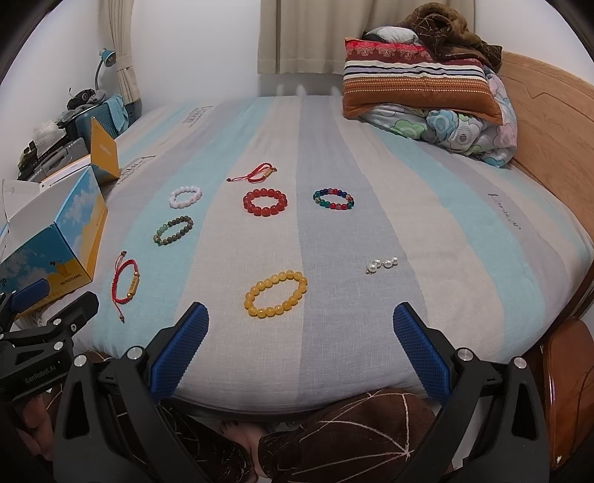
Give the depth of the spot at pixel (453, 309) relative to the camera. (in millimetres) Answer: around 237 mm
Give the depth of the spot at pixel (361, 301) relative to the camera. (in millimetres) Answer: around 252 mm
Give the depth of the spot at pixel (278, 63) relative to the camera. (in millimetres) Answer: around 902 mm
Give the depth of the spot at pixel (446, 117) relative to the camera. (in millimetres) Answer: around 614 mm
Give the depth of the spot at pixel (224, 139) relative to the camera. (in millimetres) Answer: around 658 mm
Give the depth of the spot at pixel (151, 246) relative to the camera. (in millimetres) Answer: around 298 mm
